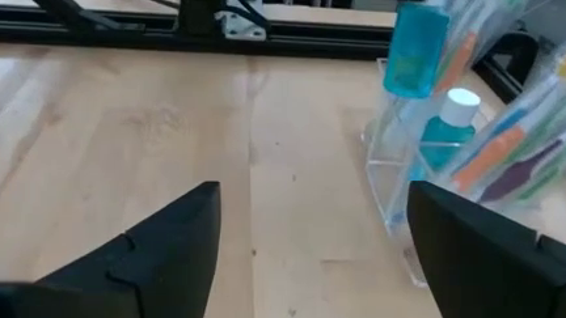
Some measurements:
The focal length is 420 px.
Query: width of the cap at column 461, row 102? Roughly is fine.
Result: Roughly 21 millimetres
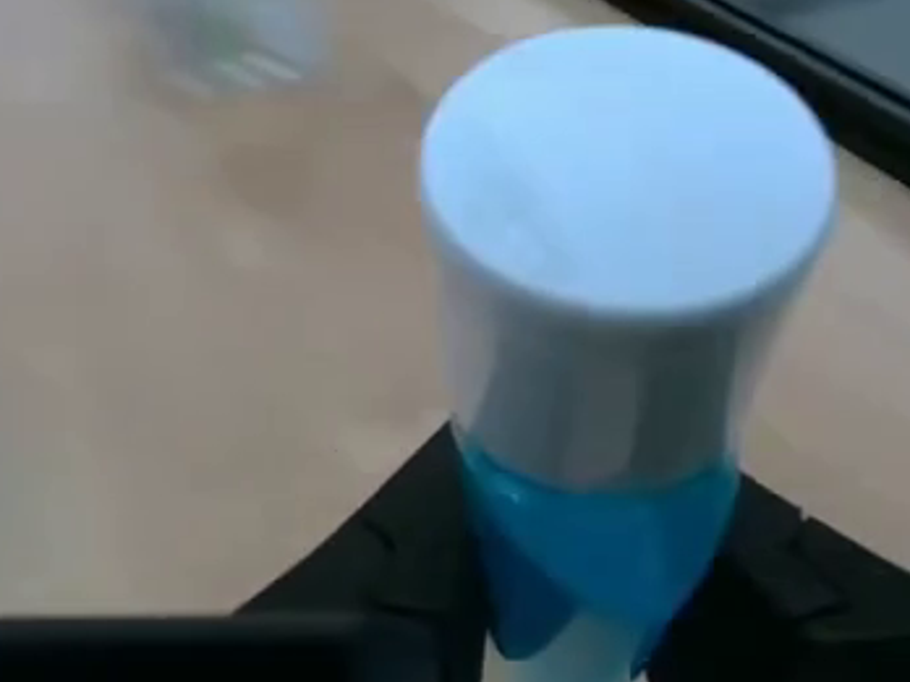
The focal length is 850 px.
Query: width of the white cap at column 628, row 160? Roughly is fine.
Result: Roughly 20 millimetres
